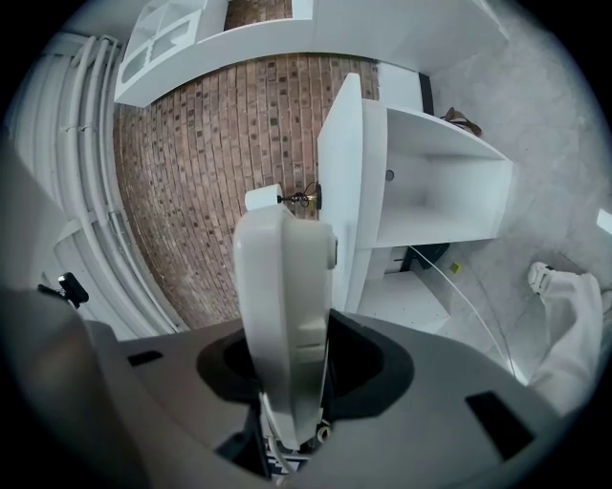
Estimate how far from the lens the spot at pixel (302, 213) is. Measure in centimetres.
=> 85.6
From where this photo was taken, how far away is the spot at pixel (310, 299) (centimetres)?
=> 6.3
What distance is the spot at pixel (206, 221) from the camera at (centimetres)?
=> 86.4
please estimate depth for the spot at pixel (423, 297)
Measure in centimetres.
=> 72.8
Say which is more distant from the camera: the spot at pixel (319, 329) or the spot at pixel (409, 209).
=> spot at pixel (409, 209)
